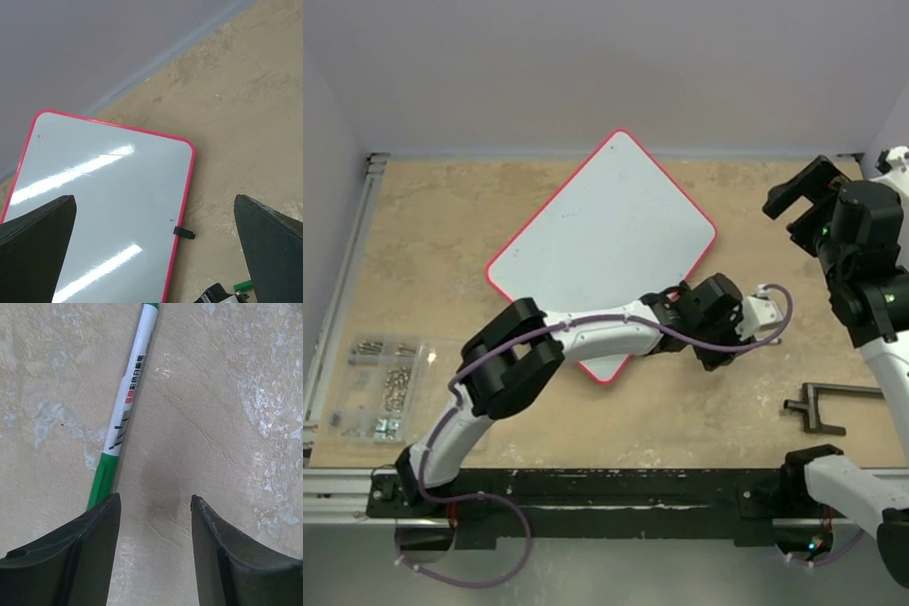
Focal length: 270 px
- Could you work out how far sideways the hand has to go to line up with the marker at pixel x=128, y=410 (cm)? Number only. Use signs: + is right.
= -1.7
